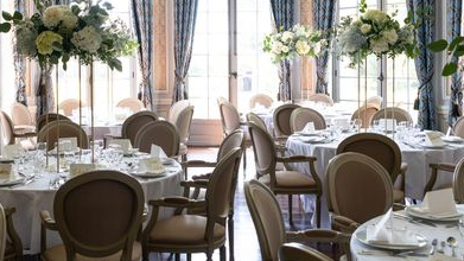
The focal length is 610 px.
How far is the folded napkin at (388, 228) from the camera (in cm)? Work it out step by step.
Edges: (365, 239), (417, 239)
Real span parallel to the image plane ≈ 21.6 cm
Apparent span = 417 - 365 = 52 px
Distance from the camera = focal length * real span / apparent span = 610 * 21.6 / 52 = 253.4 cm
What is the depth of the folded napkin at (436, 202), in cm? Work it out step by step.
Edges: (419, 207), (456, 207)
Real span parallel to the image plane ≈ 18.0 cm
Apparent span = 456 - 419 = 37 px
Distance from the camera = focal length * real span / apparent span = 610 * 18.0 / 37 = 296.8 cm
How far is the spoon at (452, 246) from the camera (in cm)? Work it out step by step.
Edges: (452, 236), (452, 256)
Real span parallel to the image plane ≈ 8.0 cm
Apparent span = 256 - 236 = 20 px
Distance from the camera = focal length * real span / apparent span = 610 * 8.0 / 20 = 244.0 cm
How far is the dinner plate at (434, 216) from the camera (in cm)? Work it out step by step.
Edges: (404, 212), (460, 216)
Real span parallel to the image plane ≈ 27.2 cm
Apparent span = sqrt((460 - 404)^2 + (216 - 212)^2) = 56 px
Distance from the camera = focal length * real span / apparent span = 610 * 27.2 / 56 = 296.3 cm
